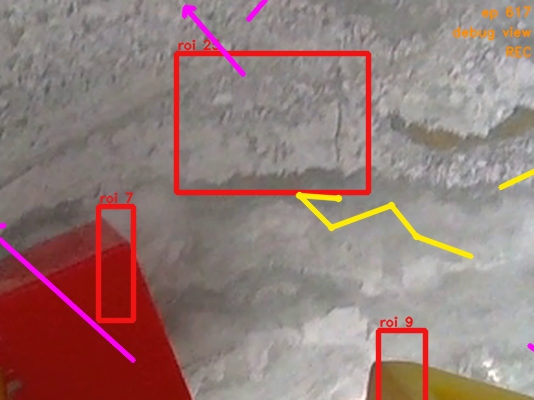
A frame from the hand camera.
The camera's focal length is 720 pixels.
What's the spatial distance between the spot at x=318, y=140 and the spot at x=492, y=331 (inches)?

2.0 in

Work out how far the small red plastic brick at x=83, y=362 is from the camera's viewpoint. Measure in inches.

3.7 in

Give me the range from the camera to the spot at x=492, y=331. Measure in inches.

5.8 in

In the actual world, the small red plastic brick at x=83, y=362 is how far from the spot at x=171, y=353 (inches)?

0.5 in

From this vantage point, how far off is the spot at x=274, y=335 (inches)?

5.2 in

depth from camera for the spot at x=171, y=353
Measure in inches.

3.8 in

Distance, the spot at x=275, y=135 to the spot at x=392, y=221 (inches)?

1.1 in

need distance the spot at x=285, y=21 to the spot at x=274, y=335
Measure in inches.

2.2 in

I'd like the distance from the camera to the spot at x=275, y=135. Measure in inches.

5.1 in

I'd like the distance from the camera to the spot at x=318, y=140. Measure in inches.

5.2 in

